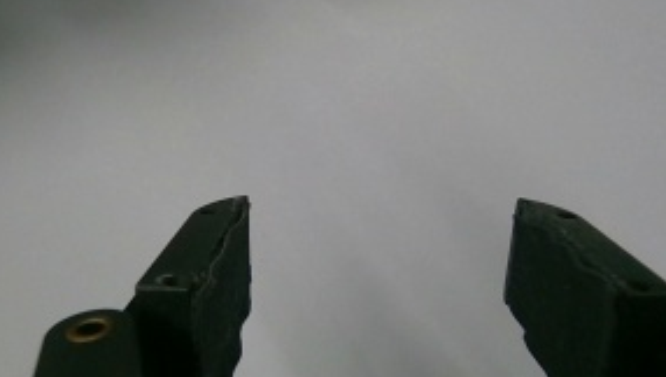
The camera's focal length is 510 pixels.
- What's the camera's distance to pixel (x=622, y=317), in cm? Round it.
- Approximately 7 cm
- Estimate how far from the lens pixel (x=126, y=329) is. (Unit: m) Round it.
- Approximately 0.07 m
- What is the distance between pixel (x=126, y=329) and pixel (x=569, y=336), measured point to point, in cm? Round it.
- Approximately 7 cm
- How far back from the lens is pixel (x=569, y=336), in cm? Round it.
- Approximately 8 cm
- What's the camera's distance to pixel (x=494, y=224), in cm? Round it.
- Approximately 19 cm
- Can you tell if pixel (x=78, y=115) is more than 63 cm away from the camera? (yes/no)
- No
